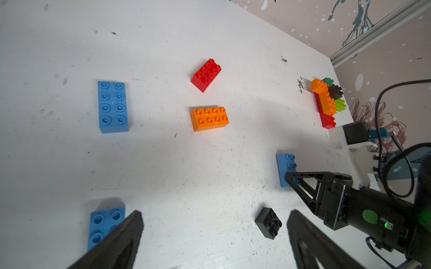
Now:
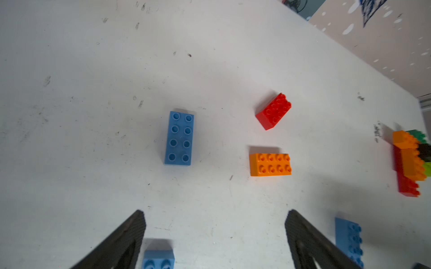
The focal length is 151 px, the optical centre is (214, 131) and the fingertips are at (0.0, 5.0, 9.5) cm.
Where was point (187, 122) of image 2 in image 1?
[117, 88]
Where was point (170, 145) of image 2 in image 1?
[102, 110]
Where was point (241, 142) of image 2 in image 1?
[181, 105]
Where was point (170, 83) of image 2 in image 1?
[96, 59]
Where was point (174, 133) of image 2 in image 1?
[104, 99]
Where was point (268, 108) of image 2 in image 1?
[199, 71]
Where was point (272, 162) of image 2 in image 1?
[209, 114]
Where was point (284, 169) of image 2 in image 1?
[221, 119]
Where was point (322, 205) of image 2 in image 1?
[262, 145]
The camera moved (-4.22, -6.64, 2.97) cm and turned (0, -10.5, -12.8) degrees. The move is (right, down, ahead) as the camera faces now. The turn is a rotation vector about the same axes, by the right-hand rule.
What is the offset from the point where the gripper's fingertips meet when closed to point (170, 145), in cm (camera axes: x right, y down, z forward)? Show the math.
In image 1: (102, 110)
Lens distortion: small
With the camera's turn undone = (102, 110) rotated by (0, 10.5, 12.8) degrees = (146, 93)
Parallax in y = 93 − 145 = -52 px
Pixels from centre = 93 − 131 = -38 px
Depth = (focal length × move down − pixels from centre × move ahead) ÷ parallax = (151 × (-6.64) − (-38) × 2.97) ÷ (-52) = (-1002.64 − (-112.86)) ÷ (-52) = -889.78 ÷ (-52) = 17.1 cm
Right of the camera = (x − centre x) × depth ÷ focal length = (170 − 214) × 17.1 ÷ 151 = -5.0 cm
Down from the camera = (y − centre y) × depth ÷ focal length = (145 − 131) × 17.1 ÷ 151 = 1.6 cm
From the fingertips = (right, down, depth) − fingertips = (-5.0, 1.6, 17.1) − (0.0, 5.0, 9.5) = (-5.0, -3.4, 7.6) cm
Between the fingers? no
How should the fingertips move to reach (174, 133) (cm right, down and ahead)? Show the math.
In image 1: (104, 99)
Lens distortion: small
With the camera's turn undone = (104, 99) rotated by (0, 10.5, 12.8) degrees = (150, 84)
Parallax in y = 84 − 133 = -49 px
Pixels from centre = 84 − 131 = -47 px
Depth = (focal length × move down − pixels from centre × move ahead) ÷ parallax = (151 × (-6.64) − (-47) × 2.97) ÷ (-49) = (-1002.64 − (-139.59)) ÷ (-49) = -863.05 ÷ (-49) = 17.6 cm
Right of the camera = (x − centre x) × depth ÷ focal length = (174 − 214) × 17.6 ÷ 151 = -4.7 cm
Down from the camera = (y − centre y) × depth ÷ focal length = (133 − 131) × 17.6 ÷ 151 = 0.2 cm
From the fingertips = (right, down, depth) − fingertips = (-4.7, 0.2, 17.6) − (0.0, 5.0, 9.5) = (-4.7, -4.8, 8.1) cm
Between the fingers? no
